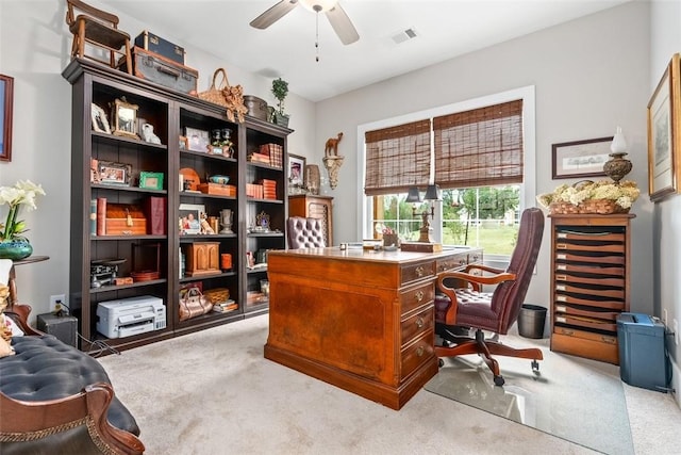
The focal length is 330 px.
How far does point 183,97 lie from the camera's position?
3170 mm

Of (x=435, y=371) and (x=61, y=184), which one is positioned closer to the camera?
(x=435, y=371)

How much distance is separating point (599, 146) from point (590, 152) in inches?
3.4

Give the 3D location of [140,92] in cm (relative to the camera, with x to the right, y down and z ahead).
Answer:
(-176, -119, 288)

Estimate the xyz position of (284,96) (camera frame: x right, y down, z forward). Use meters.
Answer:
(-0.74, -1.74, 4.32)

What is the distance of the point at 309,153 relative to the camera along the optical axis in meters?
5.28

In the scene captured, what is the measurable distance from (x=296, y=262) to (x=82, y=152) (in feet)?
6.33

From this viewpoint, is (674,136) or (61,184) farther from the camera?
(61,184)

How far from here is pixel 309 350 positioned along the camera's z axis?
2.30m

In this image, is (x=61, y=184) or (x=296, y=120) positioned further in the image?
(x=296, y=120)

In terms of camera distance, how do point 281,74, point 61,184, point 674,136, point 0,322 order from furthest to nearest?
point 281,74 → point 61,184 → point 674,136 → point 0,322

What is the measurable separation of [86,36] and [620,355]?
16.0 feet

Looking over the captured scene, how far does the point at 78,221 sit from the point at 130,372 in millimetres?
1265

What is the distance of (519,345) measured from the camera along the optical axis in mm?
2908

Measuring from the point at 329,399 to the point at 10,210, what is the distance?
102 inches

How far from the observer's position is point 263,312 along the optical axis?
3977mm

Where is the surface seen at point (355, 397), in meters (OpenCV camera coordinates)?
(0.09, 1.04, 1.98)

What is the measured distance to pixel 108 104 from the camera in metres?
3.00

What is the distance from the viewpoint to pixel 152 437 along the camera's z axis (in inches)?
63.1

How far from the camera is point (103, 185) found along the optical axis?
2.70m

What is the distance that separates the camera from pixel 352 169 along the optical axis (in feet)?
16.1

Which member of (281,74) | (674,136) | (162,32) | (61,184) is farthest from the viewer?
(281,74)

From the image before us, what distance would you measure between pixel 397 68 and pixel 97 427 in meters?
4.44
